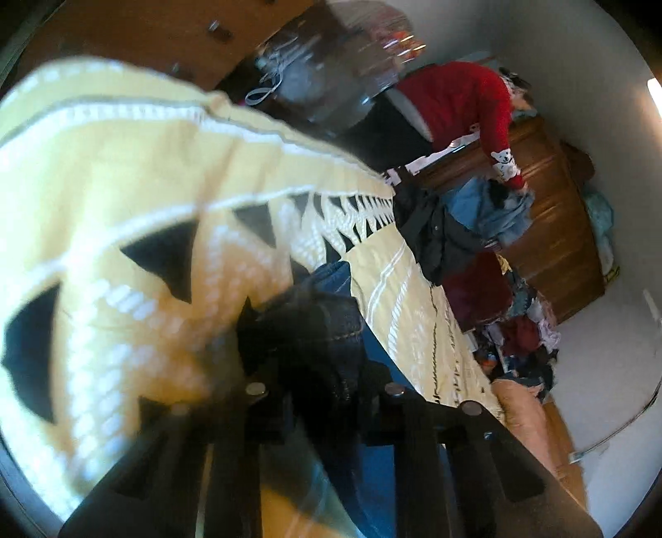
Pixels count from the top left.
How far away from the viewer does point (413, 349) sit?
413 millimeters
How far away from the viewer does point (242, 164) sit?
168 millimeters
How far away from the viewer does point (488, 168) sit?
1816 millimeters
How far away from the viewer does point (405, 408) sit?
74 millimeters
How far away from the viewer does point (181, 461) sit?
50 millimeters
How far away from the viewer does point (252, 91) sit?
857 millimeters
